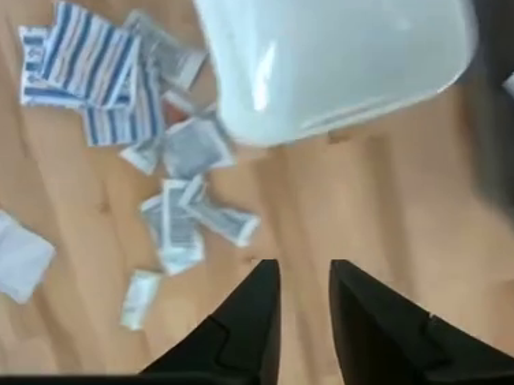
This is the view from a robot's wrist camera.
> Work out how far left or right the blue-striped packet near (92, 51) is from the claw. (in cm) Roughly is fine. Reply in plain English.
About 14 centimetres left.
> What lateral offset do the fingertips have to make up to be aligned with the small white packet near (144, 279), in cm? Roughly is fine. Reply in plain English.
Approximately 11 centimetres left.
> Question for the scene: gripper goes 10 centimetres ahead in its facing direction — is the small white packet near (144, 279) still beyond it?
yes
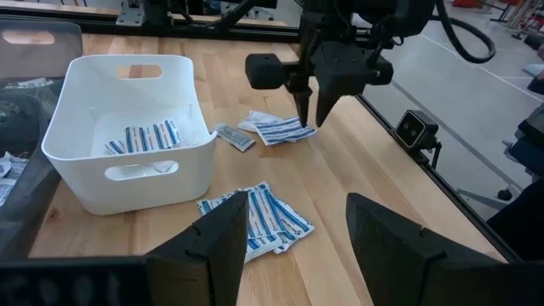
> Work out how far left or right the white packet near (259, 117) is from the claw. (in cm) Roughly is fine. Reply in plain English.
About 3 centimetres left.
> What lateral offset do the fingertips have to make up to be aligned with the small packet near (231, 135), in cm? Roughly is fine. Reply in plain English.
Approximately 7 centimetres left.
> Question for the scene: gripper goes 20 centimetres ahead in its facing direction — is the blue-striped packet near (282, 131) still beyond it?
yes
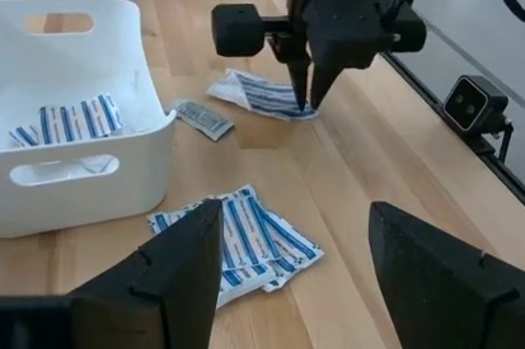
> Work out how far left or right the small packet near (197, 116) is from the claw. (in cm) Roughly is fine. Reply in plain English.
About 7 centimetres left.
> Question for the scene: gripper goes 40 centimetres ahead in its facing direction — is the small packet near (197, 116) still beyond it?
no
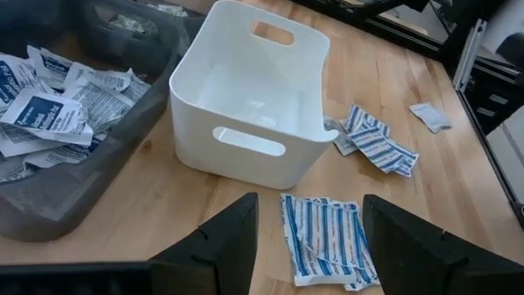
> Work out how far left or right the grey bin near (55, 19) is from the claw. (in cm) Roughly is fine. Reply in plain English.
About 23 centimetres left.
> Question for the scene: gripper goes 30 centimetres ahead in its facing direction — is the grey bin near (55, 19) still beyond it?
no
